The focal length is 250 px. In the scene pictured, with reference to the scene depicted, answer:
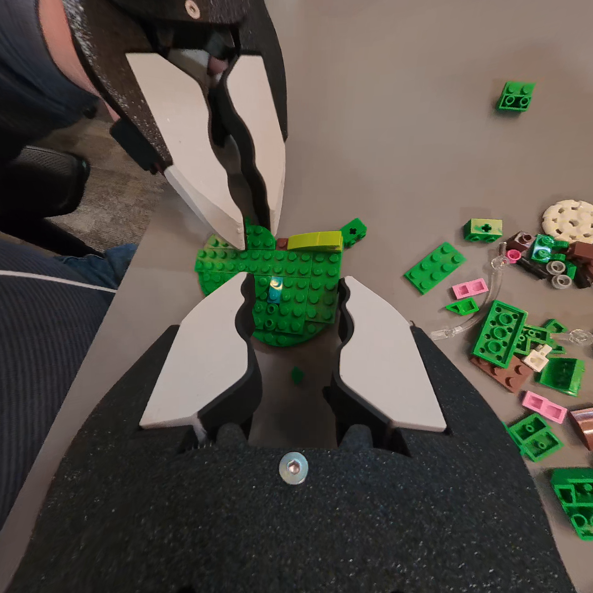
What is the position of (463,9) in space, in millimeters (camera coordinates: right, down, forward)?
(126, -217, 188)

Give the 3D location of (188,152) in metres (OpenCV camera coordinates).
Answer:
(-0.051, -0.068, 0.117)

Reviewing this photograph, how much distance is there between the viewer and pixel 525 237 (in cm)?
13.6

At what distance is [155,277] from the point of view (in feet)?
0.577

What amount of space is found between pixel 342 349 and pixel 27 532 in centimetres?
22.4

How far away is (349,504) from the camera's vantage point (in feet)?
0.146

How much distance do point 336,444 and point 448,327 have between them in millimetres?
90

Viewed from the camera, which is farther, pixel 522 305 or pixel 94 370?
pixel 94 370

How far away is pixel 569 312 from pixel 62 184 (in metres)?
0.426

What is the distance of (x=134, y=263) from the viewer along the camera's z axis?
0.182 metres

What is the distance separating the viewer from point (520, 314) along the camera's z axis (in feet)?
0.427

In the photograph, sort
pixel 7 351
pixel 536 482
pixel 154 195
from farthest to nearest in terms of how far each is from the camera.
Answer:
1. pixel 154 195
2. pixel 7 351
3. pixel 536 482

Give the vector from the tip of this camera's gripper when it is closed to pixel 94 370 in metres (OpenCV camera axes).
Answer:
(-0.135, 0.060, 0.023)

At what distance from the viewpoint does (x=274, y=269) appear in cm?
14.8

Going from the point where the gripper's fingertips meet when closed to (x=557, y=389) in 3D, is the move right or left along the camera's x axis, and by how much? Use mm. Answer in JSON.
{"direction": "right", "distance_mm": 127}

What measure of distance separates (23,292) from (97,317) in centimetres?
4.9

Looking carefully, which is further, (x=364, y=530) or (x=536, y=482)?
(x=536, y=482)

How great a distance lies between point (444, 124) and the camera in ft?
0.555

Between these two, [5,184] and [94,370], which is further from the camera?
[5,184]

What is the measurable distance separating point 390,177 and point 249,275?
4.70 inches

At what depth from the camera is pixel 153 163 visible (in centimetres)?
12.2

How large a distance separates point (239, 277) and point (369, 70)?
0.643 ft

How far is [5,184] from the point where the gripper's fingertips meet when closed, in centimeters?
33.6

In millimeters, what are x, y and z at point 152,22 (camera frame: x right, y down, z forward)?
(-59, -112, 101)

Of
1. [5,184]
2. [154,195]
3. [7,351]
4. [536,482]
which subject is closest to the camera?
[536,482]

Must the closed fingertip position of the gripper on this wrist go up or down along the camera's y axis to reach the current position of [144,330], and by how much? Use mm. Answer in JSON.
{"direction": "down", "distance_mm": 33}

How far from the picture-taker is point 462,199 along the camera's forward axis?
0.156 metres
